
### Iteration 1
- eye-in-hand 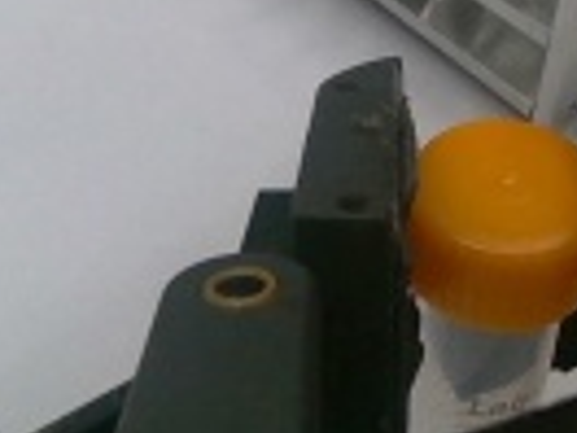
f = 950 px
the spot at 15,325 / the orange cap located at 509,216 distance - 195 mm.
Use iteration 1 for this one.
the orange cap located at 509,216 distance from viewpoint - 90 mm.
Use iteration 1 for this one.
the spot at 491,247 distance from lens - 89 mm.

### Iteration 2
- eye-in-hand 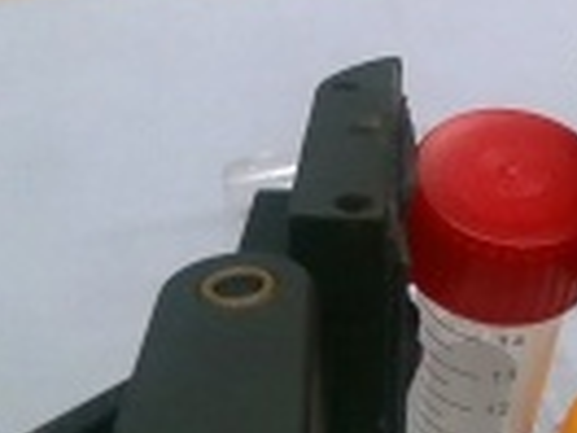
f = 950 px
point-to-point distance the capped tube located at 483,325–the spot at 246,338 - 37 mm.
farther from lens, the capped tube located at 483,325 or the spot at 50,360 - The spot at 50,360.
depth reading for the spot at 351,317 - 80 mm.

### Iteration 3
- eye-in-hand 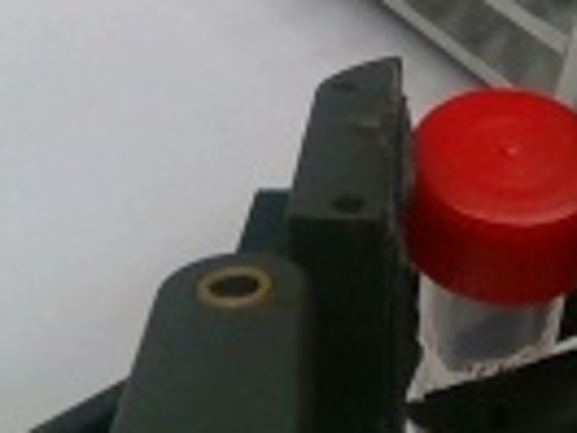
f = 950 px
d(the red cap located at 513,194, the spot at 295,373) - 39 mm.
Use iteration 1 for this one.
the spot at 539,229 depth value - 89 mm.
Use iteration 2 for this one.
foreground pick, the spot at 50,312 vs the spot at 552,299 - The spot at 552,299.
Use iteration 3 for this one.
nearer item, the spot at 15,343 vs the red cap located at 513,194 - The red cap located at 513,194.
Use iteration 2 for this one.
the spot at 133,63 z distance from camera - 375 mm.
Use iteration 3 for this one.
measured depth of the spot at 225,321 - 69 mm.
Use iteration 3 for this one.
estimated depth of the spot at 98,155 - 297 mm.
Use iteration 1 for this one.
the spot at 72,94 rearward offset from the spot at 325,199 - 236 mm.
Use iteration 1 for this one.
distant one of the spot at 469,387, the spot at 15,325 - The spot at 15,325.
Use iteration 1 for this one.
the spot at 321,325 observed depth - 72 mm.
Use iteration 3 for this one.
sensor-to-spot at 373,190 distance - 79 mm.
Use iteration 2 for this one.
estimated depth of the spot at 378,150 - 87 mm.
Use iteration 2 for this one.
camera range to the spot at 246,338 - 68 mm.
